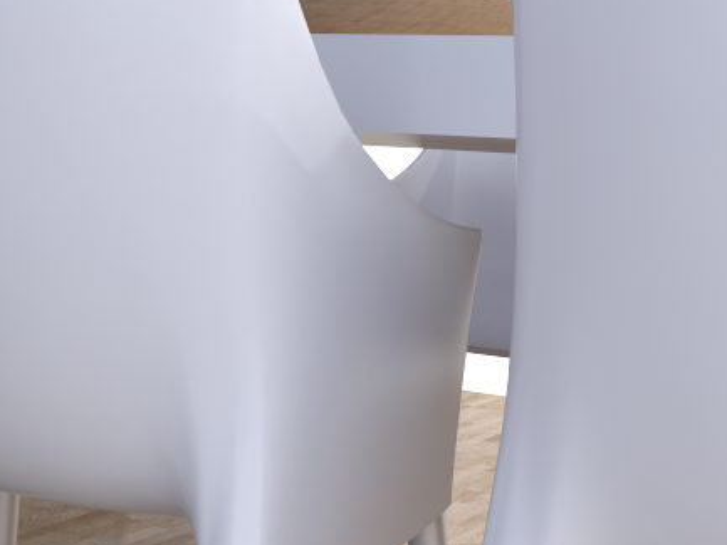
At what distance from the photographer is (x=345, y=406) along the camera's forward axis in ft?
3.03

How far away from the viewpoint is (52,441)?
0.89 meters

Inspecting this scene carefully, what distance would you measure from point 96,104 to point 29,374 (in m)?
0.17

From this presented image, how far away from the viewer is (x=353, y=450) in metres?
0.94

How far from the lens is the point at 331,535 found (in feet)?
3.02

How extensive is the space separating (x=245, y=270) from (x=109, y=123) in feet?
0.37

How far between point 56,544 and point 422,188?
0.80 m

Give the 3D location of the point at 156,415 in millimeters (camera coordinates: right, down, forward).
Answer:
(-119, 82, 859)

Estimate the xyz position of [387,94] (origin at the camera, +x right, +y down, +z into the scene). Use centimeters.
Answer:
(2, -12, 102)

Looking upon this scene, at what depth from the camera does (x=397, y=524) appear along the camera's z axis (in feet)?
3.36

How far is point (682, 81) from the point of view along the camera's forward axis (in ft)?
2.20

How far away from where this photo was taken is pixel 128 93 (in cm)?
81

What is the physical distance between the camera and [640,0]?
676 mm

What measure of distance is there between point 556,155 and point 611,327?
9cm

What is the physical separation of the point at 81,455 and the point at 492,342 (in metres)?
1.18

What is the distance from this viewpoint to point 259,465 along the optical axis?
85 centimetres

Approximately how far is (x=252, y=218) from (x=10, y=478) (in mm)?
241

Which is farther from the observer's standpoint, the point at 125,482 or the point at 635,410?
the point at 125,482

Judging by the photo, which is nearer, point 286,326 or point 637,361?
point 637,361

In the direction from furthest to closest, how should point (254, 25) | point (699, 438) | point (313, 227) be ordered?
point (313, 227) > point (254, 25) > point (699, 438)

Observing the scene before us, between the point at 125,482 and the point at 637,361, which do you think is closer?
the point at 637,361

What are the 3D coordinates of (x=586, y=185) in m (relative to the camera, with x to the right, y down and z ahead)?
(0.10, -0.04, 0.72)

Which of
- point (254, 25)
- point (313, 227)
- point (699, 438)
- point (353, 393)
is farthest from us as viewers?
point (353, 393)
